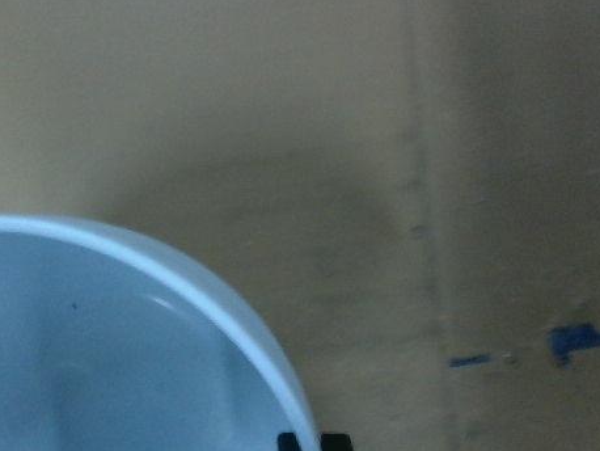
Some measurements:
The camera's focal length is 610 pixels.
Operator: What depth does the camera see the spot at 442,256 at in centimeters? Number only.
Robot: 24.2
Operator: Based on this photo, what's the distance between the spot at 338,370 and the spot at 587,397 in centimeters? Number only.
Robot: 10.1
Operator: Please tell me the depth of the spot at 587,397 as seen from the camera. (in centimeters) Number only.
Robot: 24.6
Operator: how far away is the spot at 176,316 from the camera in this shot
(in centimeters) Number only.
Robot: 18.6
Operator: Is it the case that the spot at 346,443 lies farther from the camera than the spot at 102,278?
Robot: No
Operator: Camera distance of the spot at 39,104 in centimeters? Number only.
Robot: 23.6
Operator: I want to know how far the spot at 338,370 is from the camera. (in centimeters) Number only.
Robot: 24.2
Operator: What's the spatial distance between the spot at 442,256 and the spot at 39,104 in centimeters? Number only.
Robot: 16.9
